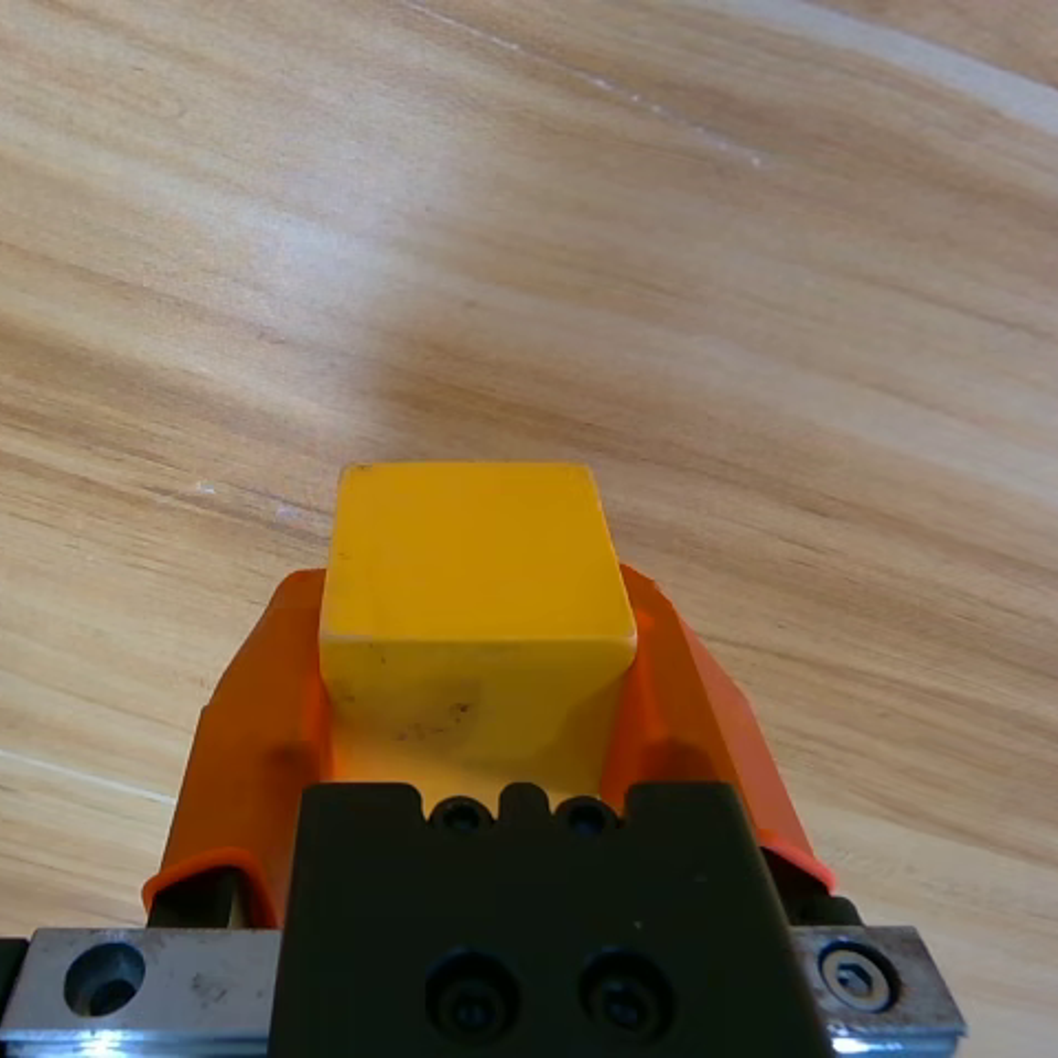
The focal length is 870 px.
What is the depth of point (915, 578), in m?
0.186
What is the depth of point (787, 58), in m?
0.138
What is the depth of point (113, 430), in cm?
18.3
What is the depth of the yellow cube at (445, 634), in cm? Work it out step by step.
True span ≈ 4.1 cm
Edges: (320, 634), (633, 634)
Apparent span = 633 − 320 = 313 px
Distance from the camera = focal length × true span / apparent span = 870 × 4.1 / 313 = 11.4 cm
